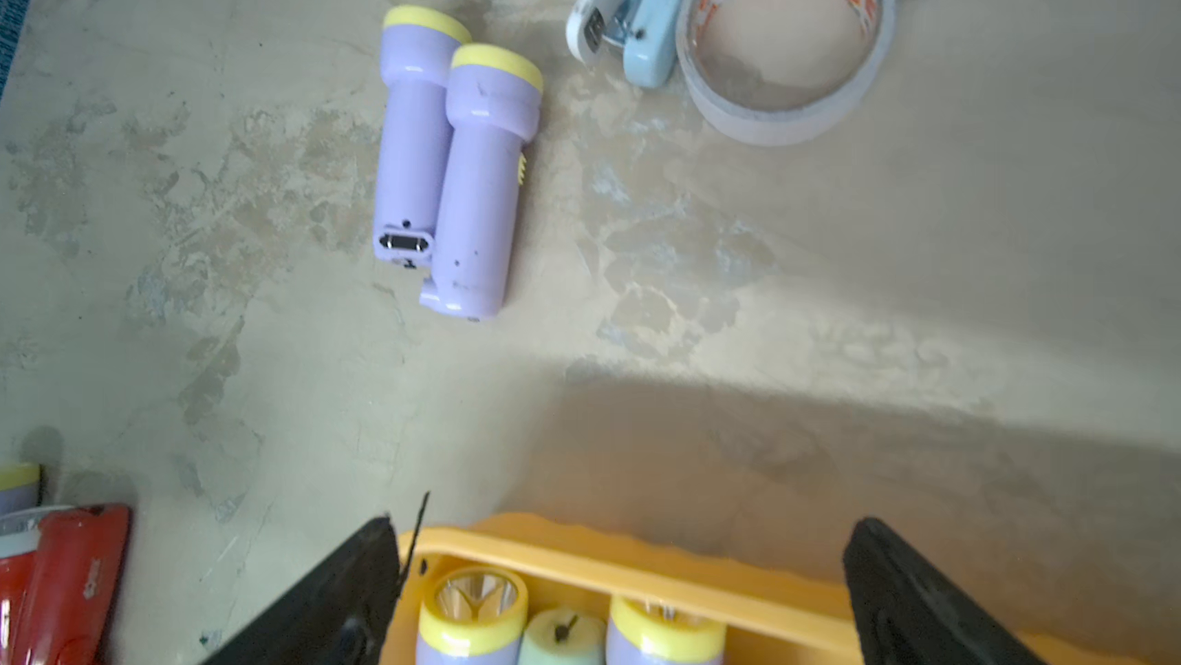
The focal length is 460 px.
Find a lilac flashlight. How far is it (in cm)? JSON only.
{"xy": [423, 35], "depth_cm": 23.2}
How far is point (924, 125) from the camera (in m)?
0.205
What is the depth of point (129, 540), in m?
0.304
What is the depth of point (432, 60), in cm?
23.3
